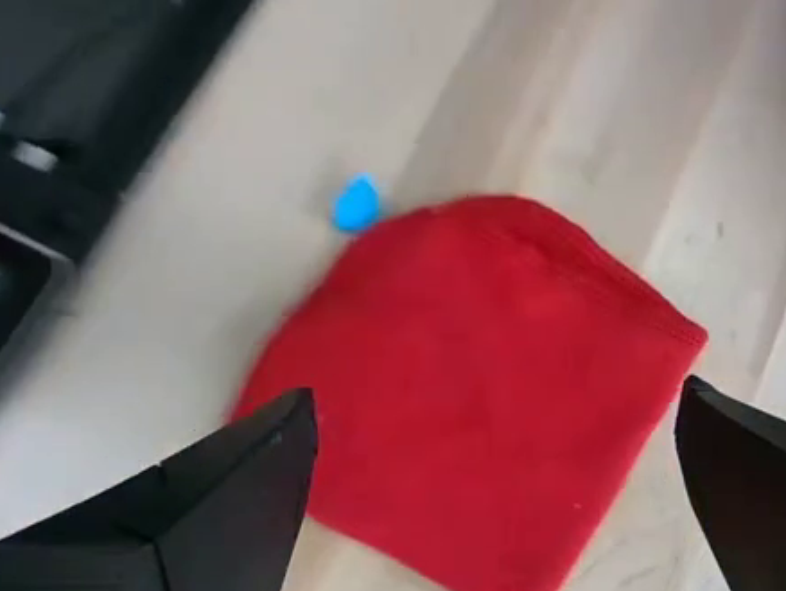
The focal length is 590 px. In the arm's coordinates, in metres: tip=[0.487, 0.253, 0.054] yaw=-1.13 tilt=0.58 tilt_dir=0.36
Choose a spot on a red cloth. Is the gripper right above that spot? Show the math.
Red cloth: at (481, 396)
Where the gripper would land: (479, 429)
Offset right in the picture ≈ 0.001 m
Offset up in the picture ≈ 0.009 m
Picture right, in the arm's axes = (cos(yaw), sin(yaw)) = (cos(-1.13), sin(-1.13)) = (0.427, -0.904)
Picture up, in the arm's axes = (-sin(yaw), cos(yaw)) = (0.904, 0.427)
Move = offset right * picture right + offset up * picture up = 0.001 * (0.427, -0.904) + 0.009 * (0.904, 0.427) = (0.009, 0.003) m
Goal = tip + move = (0.487, 0.253) + (0.009, 0.003) = (0.496, 0.256) m
Distance to move = sqrt(0.009^2 + 0.003^2) = 0.009 m
Lined up (within 0.02 m)? 0.009 < 0.02, so yes
